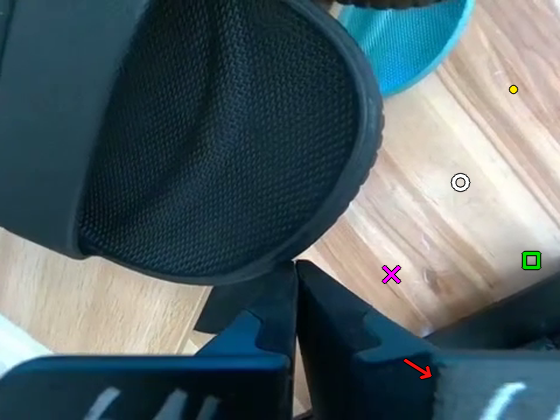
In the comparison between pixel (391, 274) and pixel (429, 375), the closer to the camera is pixel (429, 375).
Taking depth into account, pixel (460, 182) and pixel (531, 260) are 0.066m apart.
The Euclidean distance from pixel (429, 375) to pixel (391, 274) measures 0.247m.
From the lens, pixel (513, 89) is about 0.226m away.
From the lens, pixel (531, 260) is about 0.245m away.
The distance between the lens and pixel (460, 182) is 0.246m.
